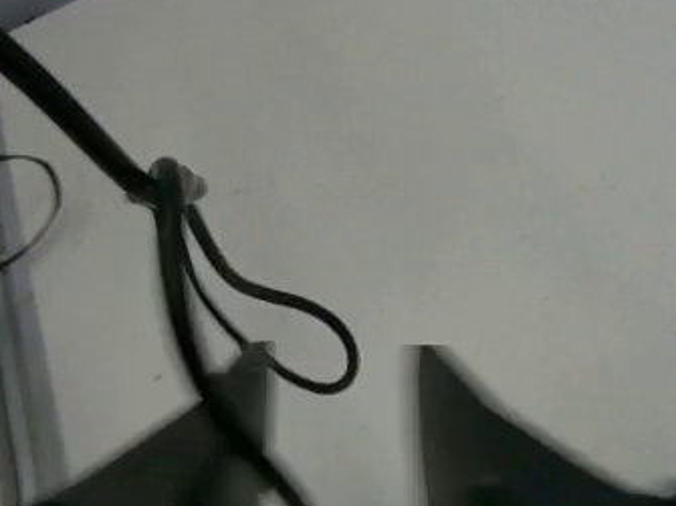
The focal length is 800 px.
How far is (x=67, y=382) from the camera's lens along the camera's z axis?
0.47 m

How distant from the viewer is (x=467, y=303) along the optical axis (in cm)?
43.9

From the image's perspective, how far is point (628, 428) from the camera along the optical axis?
38.7 centimetres

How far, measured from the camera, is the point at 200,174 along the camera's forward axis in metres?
0.53

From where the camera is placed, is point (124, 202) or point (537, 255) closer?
point (537, 255)

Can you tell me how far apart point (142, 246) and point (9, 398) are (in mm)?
120

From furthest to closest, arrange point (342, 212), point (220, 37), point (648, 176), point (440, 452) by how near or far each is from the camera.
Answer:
point (220, 37) → point (342, 212) → point (648, 176) → point (440, 452)

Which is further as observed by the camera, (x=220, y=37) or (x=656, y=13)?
(x=220, y=37)

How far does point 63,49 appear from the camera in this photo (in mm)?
622

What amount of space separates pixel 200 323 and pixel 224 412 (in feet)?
1.22

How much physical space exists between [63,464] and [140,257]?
133mm

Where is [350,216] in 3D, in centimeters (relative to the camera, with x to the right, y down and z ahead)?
(0.8, -2.2, 48.4)

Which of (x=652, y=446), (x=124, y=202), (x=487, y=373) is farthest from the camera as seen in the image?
(x=124, y=202)

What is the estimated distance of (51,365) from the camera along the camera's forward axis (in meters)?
0.48

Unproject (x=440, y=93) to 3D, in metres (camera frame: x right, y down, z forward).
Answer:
(0.067, -0.104, 0.513)

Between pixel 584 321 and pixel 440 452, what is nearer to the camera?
pixel 440 452

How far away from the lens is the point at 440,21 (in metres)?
0.54

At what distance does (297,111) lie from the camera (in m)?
0.53

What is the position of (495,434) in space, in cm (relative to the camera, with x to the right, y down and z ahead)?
(1.9, 2.2, 9.6)

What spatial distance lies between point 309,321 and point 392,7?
9.61 inches

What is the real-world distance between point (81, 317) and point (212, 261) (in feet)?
0.29

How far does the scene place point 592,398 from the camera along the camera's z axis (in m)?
0.40

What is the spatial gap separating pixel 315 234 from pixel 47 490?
20.9 cm
